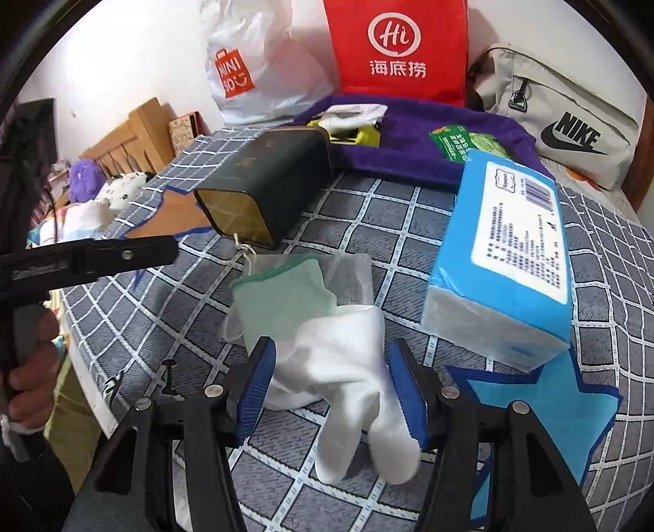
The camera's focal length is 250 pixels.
* **point <212, 93> depth estimate:** 0.380m
* **point <266, 290> depth estimate:** 0.174m
* **point <476, 400> depth estimate:** 0.119m
* **point <227, 325> depth estimate:** 0.173m
* **point <143, 251> depth estimate:** 0.113m
